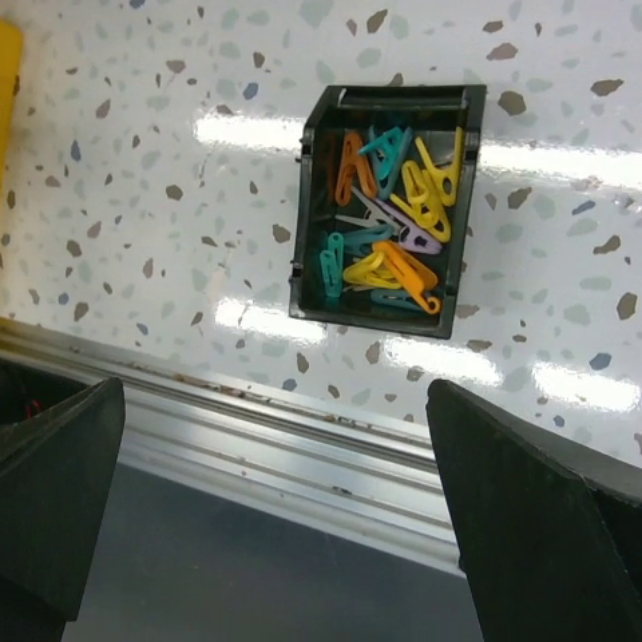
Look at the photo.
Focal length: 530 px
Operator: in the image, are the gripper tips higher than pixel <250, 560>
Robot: yes
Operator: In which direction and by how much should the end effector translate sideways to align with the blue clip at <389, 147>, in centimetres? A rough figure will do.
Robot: right by 9 cm
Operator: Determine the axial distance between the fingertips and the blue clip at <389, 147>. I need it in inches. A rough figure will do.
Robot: 11 in
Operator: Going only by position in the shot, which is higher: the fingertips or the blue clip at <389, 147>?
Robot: the blue clip at <389, 147>
